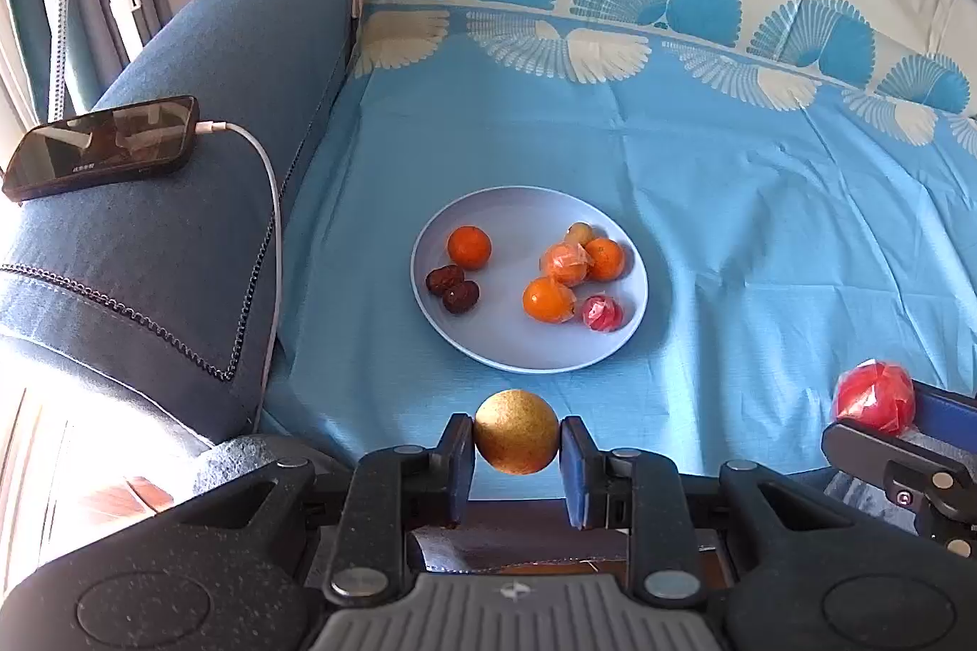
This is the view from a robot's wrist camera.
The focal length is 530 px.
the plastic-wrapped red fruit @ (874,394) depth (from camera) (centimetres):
14.2
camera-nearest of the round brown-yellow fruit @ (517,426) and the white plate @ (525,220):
round brown-yellow fruit
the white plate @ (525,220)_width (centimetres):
19.6
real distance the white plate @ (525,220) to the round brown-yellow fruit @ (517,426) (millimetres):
360
